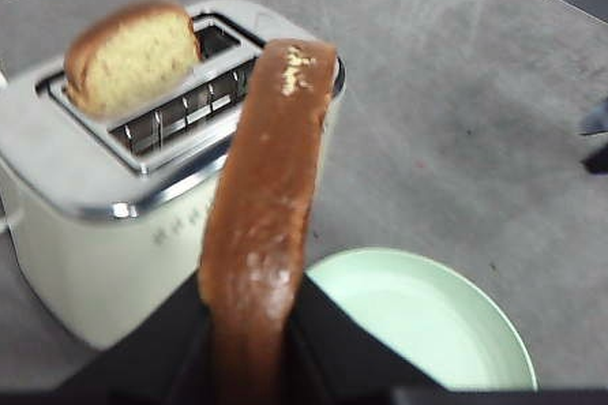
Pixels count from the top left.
**I'm trying to figure out the layout here. Is the plate @ <408, 299> on the left or the right of the toaster @ <105, 199> in the photo?**
right

**Looking at the picture, would you say the bread @ <135, 53> is left or right of the plate @ <408, 299>?**
left

**Is the width of the bread @ <135, 53> smaller than 130 millimetres? Answer yes or no.**
Yes

**Relative to the toaster @ <105, 199>, is the plate @ <408, 299> closer to or farther from the camera?**
farther

